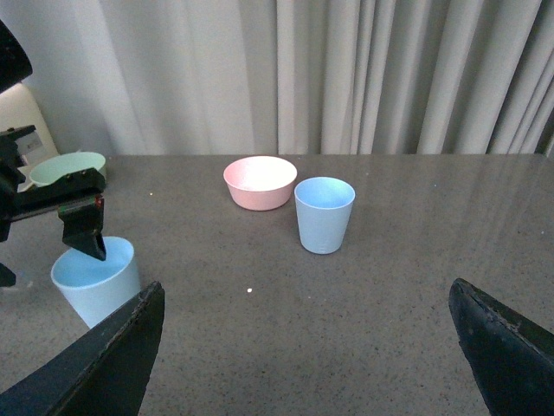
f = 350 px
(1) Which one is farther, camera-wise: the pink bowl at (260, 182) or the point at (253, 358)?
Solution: the pink bowl at (260, 182)
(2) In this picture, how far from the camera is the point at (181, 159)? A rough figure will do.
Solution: 74cm
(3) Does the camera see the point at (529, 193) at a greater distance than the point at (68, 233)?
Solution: yep
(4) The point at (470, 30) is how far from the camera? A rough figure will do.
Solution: 59cm
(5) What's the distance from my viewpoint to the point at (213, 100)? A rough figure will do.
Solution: 68cm
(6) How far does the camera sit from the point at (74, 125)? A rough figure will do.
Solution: 73cm
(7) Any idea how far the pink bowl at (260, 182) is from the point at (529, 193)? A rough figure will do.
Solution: 48cm
